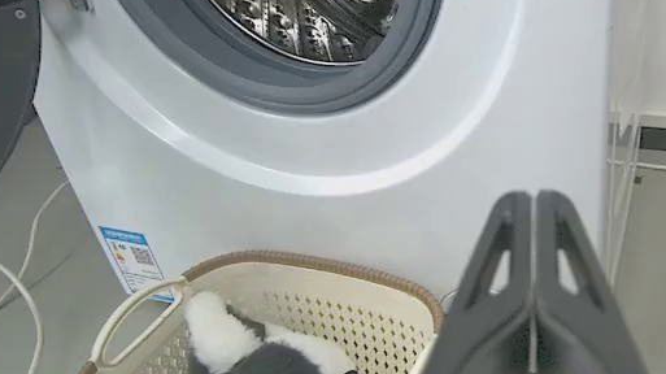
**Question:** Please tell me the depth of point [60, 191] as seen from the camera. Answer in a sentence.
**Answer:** The distance between the lens and point [60, 191] is 50 inches.

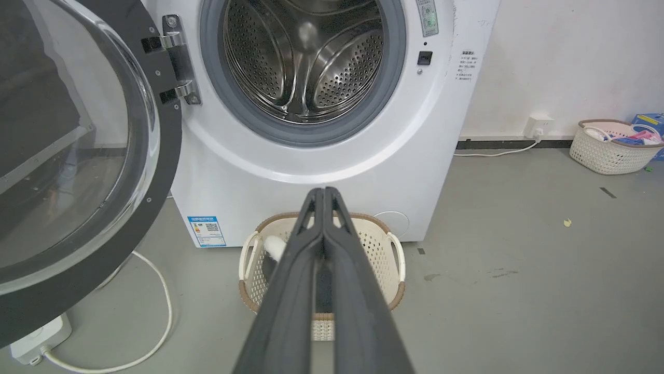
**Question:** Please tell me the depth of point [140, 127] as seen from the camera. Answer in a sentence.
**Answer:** The distance between the lens and point [140, 127] is 12 inches.

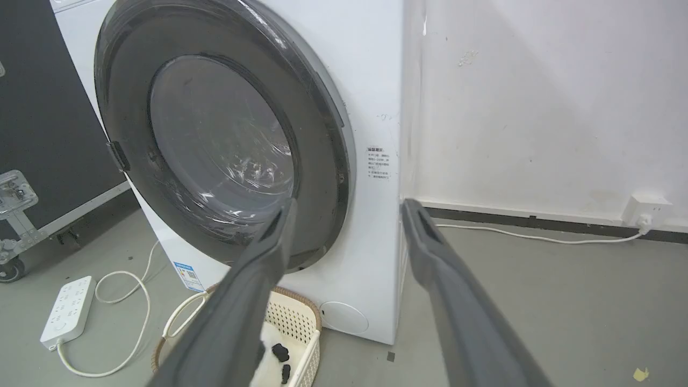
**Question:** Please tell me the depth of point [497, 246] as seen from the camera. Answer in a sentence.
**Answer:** The distance between the lens and point [497, 246] is 33 inches.

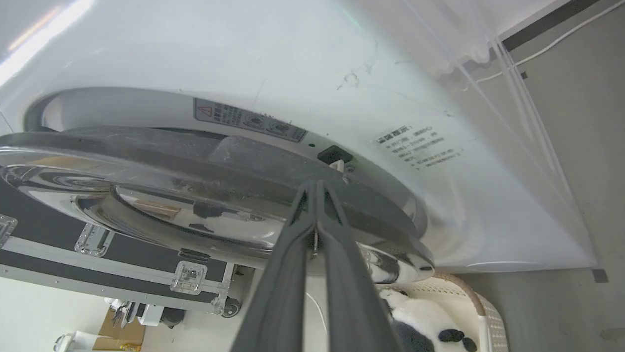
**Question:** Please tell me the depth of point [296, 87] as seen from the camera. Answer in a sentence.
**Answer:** The distance between the lens and point [296, 87] is 5 inches.

